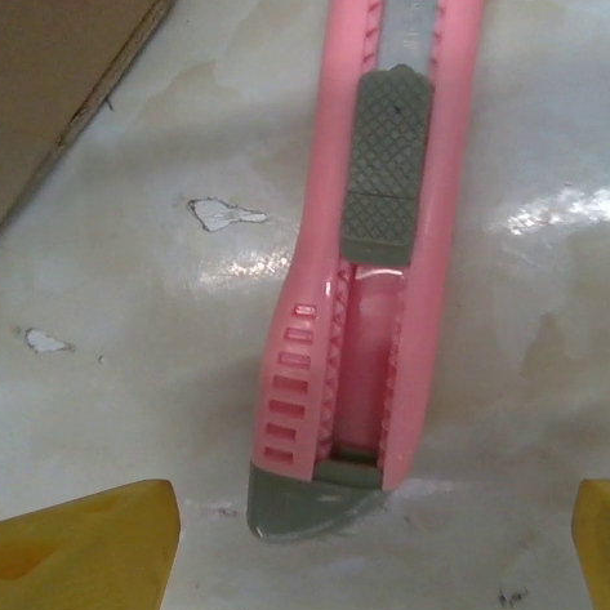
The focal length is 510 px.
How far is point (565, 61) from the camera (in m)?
0.098
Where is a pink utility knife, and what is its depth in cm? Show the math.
Pixel: (361, 257)
Edges: (295, 257), (444, 280)
Size in pixels = √((444 - 295)² + (280 - 257)²) = 151 px
True size ≈ 3.0 cm
Depth = focal length · true size / size in pixels = 510 · 3.0 / 151 = 10.1 cm
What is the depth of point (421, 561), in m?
0.119
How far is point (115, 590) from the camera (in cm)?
7.3
